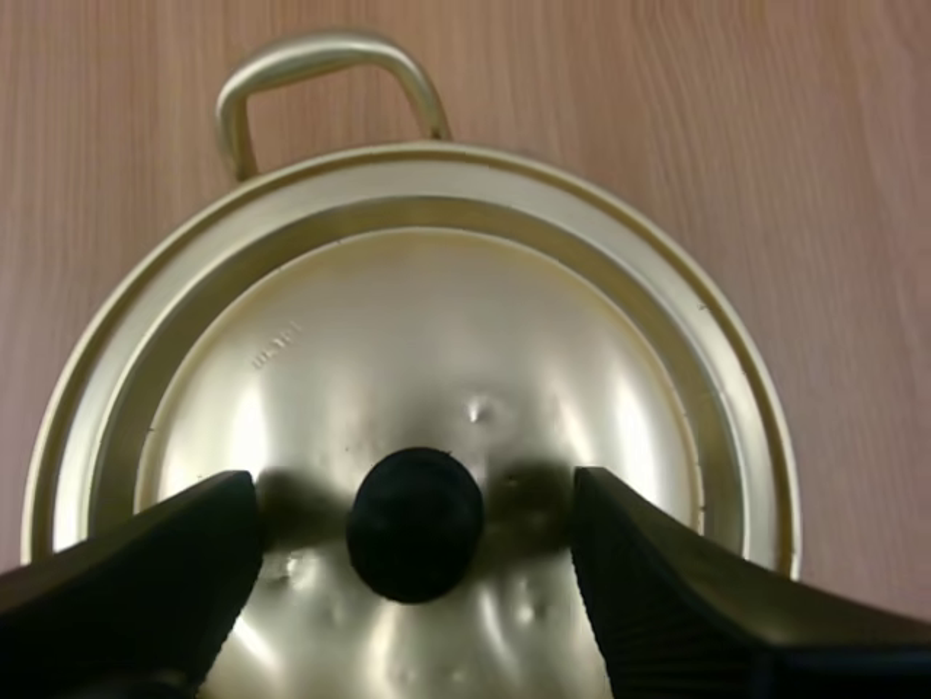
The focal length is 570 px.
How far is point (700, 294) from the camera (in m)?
0.132
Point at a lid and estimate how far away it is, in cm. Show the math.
Pixel: (454, 299)
Edges: (45, 420), (783, 420)
Size in pixels = 783 - 45 = 738 px
True size ≈ 16.4 cm
Distance = focal length × true size / size in pixels = 570 × 16.4 / 738 = 12.7 cm
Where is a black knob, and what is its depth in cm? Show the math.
Pixel: (418, 510)
Edges: (389, 598), (441, 451)
Size in pixels = √((441 - 389)² + (598 - 451)²) = 156 px
True size ≈ 3.2 cm
Distance = focal length × true size / size in pixels = 570 × 3.2 / 156 = 11.7 cm
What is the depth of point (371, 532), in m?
0.116
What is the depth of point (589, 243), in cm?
13.4
